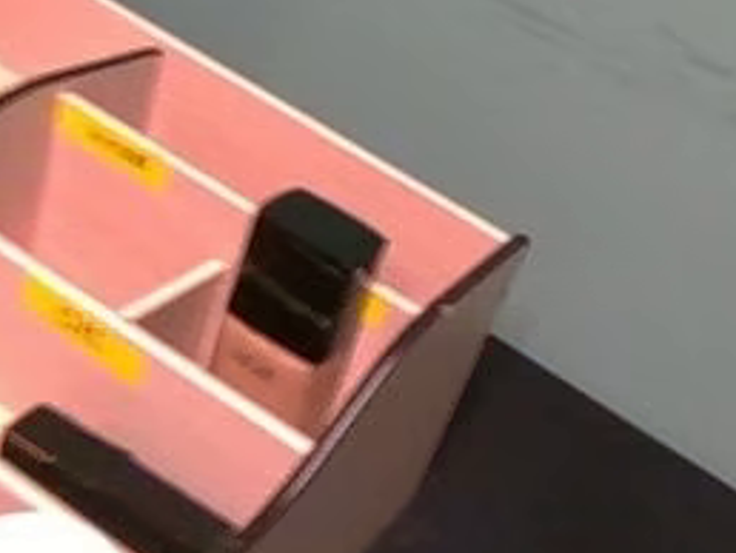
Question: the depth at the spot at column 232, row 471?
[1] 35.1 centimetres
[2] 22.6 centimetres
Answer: 1

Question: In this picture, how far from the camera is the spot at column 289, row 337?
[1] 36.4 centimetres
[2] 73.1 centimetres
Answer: 1

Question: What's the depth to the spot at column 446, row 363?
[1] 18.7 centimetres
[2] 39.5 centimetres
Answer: 2

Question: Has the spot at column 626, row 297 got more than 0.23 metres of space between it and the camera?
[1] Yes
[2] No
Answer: 1

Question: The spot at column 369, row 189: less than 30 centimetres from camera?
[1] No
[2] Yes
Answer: 1

